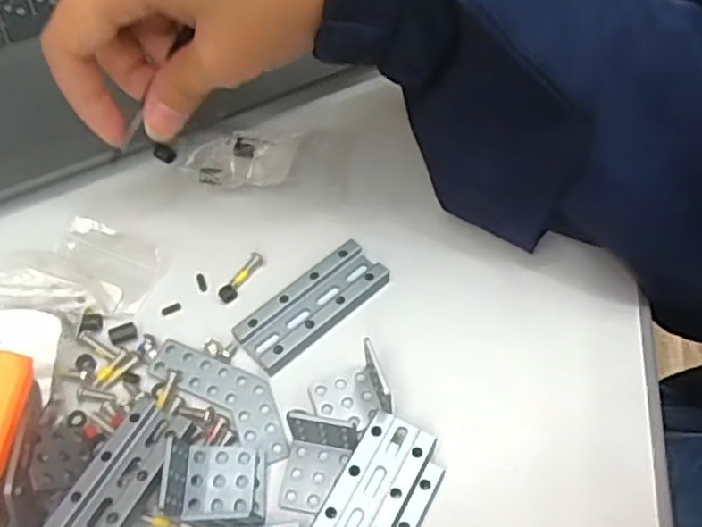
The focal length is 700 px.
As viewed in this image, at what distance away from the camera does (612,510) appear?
0.24m

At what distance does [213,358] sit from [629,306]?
0.17m

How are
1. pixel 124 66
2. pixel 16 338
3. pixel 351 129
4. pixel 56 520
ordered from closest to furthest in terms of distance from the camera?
pixel 56 520 → pixel 16 338 → pixel 124 66 → pixel 351 129

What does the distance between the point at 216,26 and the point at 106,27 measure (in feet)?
0.13

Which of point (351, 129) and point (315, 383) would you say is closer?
point (315, 383)

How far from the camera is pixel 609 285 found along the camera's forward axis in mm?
284

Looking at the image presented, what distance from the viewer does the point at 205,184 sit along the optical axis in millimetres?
316

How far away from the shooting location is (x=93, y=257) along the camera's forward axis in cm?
30.4

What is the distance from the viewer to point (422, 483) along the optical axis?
0.781 ft

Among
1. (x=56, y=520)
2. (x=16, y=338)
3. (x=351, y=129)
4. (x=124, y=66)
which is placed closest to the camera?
(x=56, y=520)

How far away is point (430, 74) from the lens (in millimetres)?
244

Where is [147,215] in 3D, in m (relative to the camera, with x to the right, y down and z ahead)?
(-0.092, -0.022, 0.315)

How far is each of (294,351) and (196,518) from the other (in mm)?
70

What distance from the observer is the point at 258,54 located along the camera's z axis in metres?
0.24

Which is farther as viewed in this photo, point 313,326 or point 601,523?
point 313,326

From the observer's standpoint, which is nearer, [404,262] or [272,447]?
[272,447]

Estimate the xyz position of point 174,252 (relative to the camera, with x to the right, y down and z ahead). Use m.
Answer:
(-0.076, -0.005, 0.302)

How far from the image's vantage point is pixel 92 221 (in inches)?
12.31

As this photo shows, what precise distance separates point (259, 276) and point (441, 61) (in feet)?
0.39

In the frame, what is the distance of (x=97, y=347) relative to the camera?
27.9 cm

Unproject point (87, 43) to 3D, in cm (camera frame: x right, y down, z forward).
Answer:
(-9.2, -7.6, 24.2)

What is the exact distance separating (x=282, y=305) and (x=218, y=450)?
2.44 inches

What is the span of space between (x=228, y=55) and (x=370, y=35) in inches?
1.96
